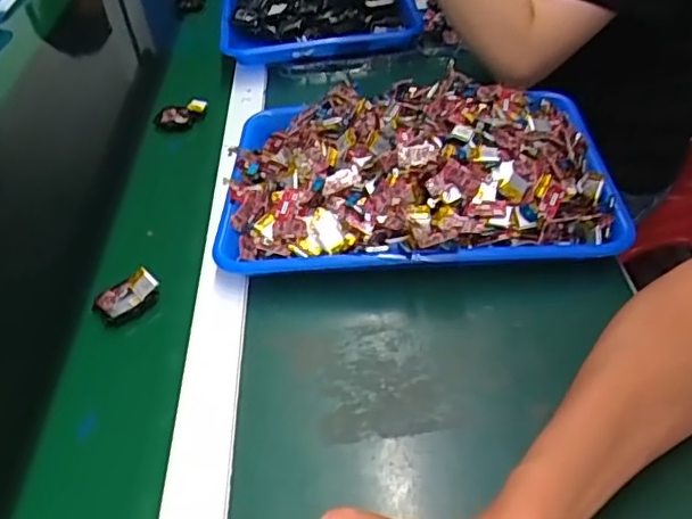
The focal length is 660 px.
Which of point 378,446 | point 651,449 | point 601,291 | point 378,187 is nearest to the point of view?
point 651,449

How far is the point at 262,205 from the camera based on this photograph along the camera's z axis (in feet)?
1.860

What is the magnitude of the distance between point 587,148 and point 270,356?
31.1cm

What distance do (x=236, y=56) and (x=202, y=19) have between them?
0.907 feet

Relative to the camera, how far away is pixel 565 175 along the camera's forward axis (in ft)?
1.737

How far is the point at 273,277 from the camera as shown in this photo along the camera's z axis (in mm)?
535

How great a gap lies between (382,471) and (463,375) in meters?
0.090

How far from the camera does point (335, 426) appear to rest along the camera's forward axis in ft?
1.434

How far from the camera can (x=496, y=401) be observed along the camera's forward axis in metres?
0.435

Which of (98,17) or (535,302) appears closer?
(535,302)

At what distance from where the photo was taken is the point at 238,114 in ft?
2.587

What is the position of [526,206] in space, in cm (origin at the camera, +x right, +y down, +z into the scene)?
(13.8, -4.0, 50.7)

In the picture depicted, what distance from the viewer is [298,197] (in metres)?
0.553

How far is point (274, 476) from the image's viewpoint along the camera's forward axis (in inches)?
16.38

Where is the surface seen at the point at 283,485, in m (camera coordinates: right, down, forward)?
(-0.039, 0.141, 0.413)

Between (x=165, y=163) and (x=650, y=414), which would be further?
(x=165, y=163)

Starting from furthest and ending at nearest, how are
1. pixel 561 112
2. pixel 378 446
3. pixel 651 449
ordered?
1. pixel 561 112
2. pixel 378 446
3. pixel 651 449

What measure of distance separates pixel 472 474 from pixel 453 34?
1.947 ft

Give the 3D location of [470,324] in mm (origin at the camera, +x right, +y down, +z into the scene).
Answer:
(92, 49, 492)

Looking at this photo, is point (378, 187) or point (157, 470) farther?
point (378, 187)

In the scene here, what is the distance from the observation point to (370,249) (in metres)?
0.516

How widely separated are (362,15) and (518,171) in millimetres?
416

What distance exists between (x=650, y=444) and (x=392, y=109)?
14.72 inches
